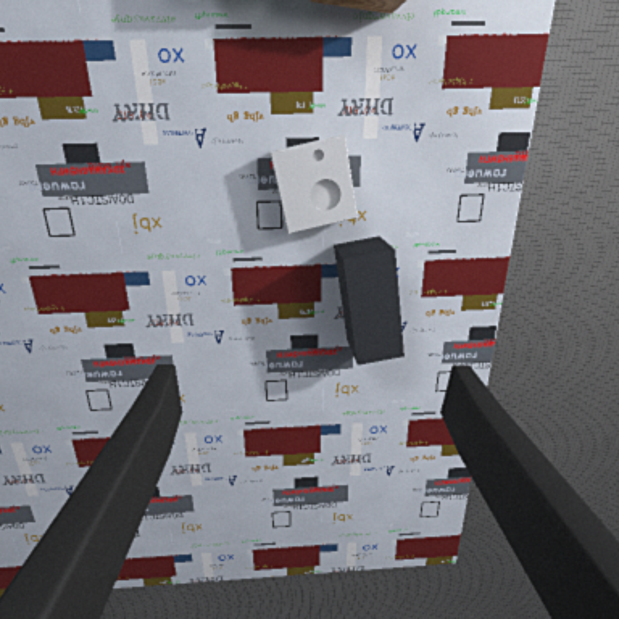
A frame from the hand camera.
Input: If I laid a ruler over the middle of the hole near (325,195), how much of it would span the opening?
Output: 25 millimeters
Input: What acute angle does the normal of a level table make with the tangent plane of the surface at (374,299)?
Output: 90 deg
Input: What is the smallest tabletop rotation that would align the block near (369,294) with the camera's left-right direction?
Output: 81 deg
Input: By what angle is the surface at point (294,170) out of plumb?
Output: 90 deg
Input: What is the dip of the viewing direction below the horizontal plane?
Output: 67 deg
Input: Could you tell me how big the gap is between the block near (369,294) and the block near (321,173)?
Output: 24 millimeters
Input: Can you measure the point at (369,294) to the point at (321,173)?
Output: 105 millimeters
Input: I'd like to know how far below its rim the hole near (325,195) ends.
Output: 5 millimeters
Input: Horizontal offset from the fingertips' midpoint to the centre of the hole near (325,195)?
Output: 43 millimeters
